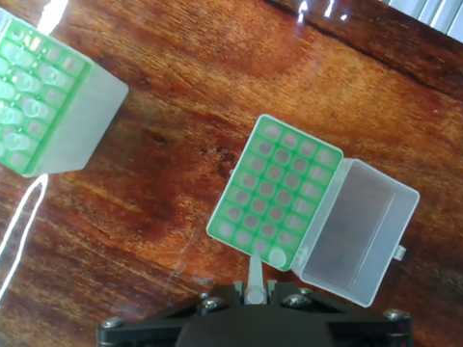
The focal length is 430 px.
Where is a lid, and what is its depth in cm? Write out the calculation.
Location: (348, 250)
Edge pixels: (331, 291), (386, 175)
Apparent size = √((386 - 331)² + (291 - 175)²) = 128 px
Physical size ≈ 14.5 cm
Depth = focal length · physical size / apparent size = 430 · 14.5 / 128 = 48.7 cm
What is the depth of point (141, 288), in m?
0.531
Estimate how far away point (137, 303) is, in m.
0.531
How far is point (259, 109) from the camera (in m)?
0.527
